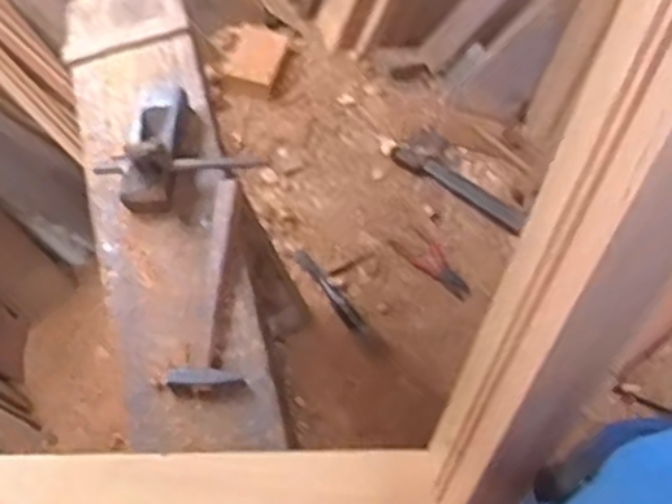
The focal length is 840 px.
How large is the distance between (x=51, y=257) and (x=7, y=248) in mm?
99

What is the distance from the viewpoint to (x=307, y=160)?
6.074 feet

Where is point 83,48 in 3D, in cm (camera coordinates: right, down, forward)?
(-38.8, -31.4, 129.8)

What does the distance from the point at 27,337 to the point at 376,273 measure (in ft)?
2.215

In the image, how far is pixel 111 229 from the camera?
3.683 ft

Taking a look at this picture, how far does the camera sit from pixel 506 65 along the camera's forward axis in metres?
1.825

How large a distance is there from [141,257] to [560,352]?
0.655 metres

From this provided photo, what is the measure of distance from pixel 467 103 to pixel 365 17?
0.314 metres

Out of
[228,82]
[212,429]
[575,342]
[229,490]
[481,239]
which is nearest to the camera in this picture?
[575,342]

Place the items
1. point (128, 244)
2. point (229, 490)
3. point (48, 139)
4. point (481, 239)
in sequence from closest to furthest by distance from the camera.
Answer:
1. point (229, 490)
2. point (128, 244)
3. point (48, 139)
4. point (481, 239)

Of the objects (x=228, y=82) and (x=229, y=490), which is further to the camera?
(x=228, y=82)

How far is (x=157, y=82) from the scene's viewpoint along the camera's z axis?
4.114ft

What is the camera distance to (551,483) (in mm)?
611

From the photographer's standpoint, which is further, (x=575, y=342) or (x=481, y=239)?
(x=481, y=239)

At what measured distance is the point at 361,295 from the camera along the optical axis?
1692mm

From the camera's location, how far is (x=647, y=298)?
544 mm

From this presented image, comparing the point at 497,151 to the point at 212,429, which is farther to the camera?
the point at 497,151

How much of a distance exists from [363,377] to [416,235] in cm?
32.7

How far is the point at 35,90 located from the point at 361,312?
2.456ft

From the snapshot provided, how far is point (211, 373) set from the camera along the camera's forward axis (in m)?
0.968

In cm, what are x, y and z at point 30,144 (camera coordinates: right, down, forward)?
(-55.5, -19.5, 153.7)

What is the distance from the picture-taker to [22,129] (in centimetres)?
153.6

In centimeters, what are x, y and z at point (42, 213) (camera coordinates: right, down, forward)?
(-54.5, -7.1, 156.9)
